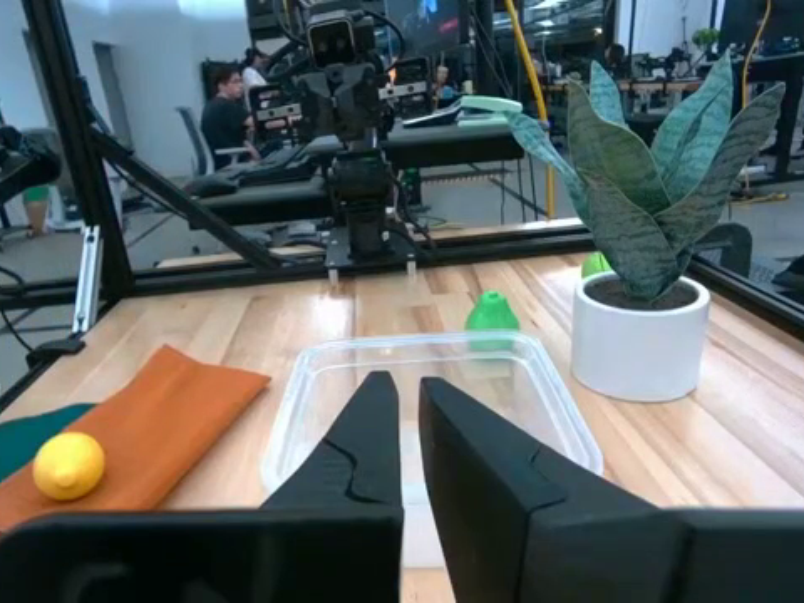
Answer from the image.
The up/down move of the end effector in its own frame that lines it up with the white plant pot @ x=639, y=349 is 0.111 m down.
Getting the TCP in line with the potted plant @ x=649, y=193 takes 0.188 m to the right and 0.001 m up.
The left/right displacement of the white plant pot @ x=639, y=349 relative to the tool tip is 0.202 m to the right.
